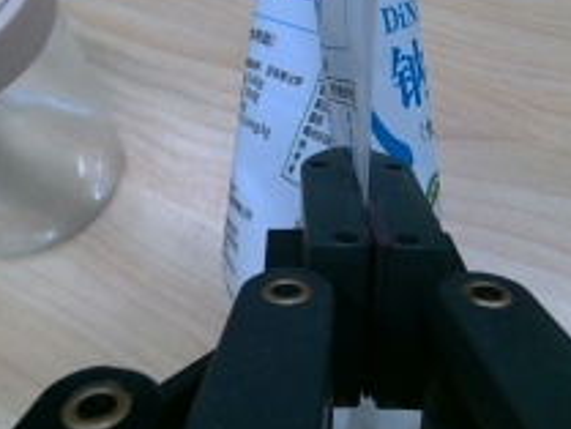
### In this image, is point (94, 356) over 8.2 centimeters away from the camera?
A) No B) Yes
B) Yes

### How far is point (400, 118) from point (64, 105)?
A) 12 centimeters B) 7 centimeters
A) 12 centimeters

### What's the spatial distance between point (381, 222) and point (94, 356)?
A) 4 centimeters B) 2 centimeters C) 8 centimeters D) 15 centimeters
D) 15 centimeters

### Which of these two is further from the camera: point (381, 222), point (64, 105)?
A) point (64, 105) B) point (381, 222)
A) point (64, 105)

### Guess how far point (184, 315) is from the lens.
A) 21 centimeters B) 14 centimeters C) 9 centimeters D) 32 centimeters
A) 21 centimeters

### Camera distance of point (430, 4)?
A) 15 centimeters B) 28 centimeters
B) 28 centimeters

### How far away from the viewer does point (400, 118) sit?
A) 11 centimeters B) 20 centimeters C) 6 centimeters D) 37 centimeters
A) 11 centimeters

